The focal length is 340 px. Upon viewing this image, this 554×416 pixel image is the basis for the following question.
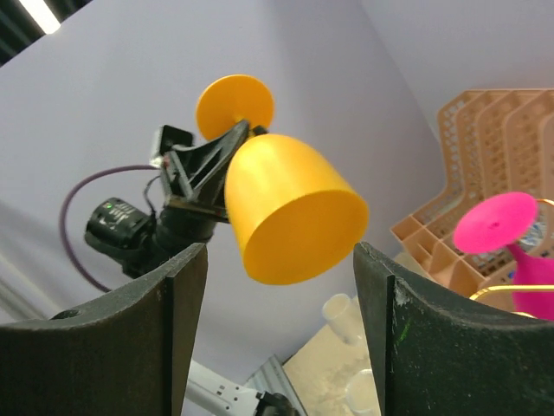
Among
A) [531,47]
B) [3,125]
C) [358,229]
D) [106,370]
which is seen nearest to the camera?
[106,370]

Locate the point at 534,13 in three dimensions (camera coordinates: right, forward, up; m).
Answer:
(0.420, 0.561, 0.332)

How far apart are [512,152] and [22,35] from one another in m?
3.137

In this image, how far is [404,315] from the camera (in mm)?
88

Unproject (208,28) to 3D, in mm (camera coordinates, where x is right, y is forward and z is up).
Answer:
(-171, 773, 423)

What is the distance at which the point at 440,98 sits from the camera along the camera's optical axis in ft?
2.794

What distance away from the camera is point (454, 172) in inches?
32.50

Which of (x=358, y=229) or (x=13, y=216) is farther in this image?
(x=13, y=216)

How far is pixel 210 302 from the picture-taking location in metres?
0.836

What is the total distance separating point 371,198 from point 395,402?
2.832 feet

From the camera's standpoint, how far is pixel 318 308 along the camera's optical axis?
914 mm

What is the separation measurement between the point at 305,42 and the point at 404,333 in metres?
0.864

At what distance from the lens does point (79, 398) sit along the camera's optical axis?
0.061m

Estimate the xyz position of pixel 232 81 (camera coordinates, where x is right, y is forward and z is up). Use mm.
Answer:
(-43, 289, 111)

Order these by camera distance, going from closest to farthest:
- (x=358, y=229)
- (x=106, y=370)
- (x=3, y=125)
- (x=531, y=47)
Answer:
(x=106, y=370)
(x=358, y=229)
(x=531, y=47)
(x=3, y=125)

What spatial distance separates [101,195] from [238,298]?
0.405 m

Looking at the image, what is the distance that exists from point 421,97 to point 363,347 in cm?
65.3

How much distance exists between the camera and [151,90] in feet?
2.513

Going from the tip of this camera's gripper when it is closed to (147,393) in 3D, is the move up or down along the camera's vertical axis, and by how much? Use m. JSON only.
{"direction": "down", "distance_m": 0.029}

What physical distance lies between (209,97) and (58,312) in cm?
73.8

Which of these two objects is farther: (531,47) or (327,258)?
(531,47)

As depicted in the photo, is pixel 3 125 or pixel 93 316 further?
pixel 3 125

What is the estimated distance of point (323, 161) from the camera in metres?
0.214

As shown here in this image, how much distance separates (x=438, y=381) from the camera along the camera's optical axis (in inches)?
2.75

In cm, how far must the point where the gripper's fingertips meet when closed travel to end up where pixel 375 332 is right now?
5.3

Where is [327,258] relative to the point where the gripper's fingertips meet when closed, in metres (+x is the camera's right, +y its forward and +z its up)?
(0.030, 0.068, -0.014)

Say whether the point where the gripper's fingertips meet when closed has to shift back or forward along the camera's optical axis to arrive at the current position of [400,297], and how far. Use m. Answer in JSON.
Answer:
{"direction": "back", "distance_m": 0.059}
